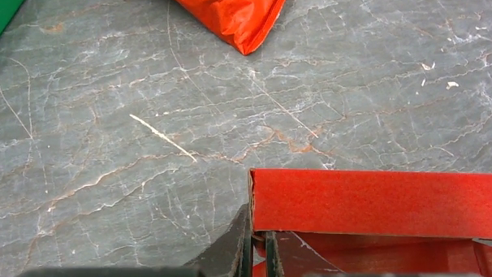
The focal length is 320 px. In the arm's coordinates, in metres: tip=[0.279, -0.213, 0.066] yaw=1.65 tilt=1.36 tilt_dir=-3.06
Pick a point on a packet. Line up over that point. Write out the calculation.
Packet: pixel (239, 8)
Where the gripper would land: (259, 213)
Gap right in the picture: about -0.018 m
Gap up in the picture: about 0.187 m
Picture right, in the arm's axes = (cos(yaw), sin(yaw)) = (cos(1.65), sin(1.65)) = (-0.079, 0.997)
Picture up, in the arm's axes = (-sin(yaw), cos(yaw)) = (-0.997, -0.079)
Move = gap right * picture right + gap up * picture up = -0.018 * (-0.079, 0.997) + 0.187 * (-0.997, -0.079) = (-0.185, -0.033) m
Target = tip + move = (0.279, -0.213) + (-0.185, -0.033) = (0.094, -0.246) m
Length of the move = sqrt((-0.185)^2 + (-0.033)^2) = 0.188 m
Lined up before the move (within 0.02 m)? 0.188 >= 0.02, so no
